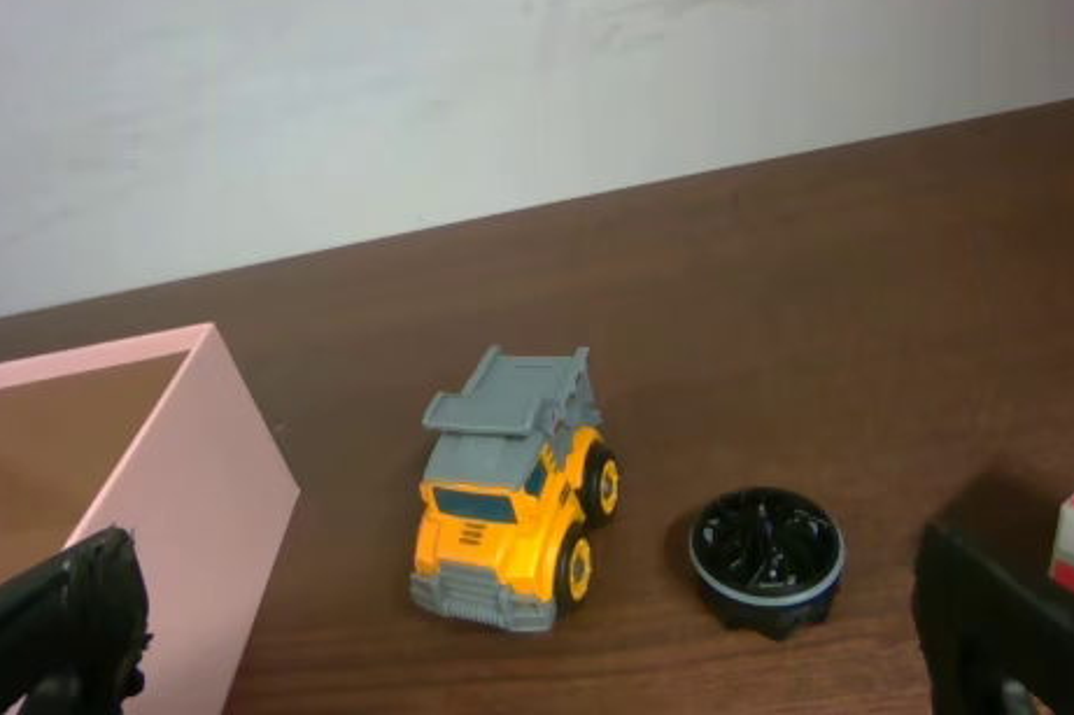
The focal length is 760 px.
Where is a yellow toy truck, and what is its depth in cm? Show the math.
Location: (523, 466)
Edges: (507, 630), (528, 358)
Apparent size = sqrt((528 - 507)^2 + (630 - 358)^2) = 273 px
Physical size: about 10.4 cm
Distance from the camera = focal length * physical size / apparent size = 760 * 10.4 / 273 = 29.0 cm
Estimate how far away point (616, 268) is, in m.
0.502
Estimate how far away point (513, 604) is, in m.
0.265
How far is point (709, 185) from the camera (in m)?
0.584
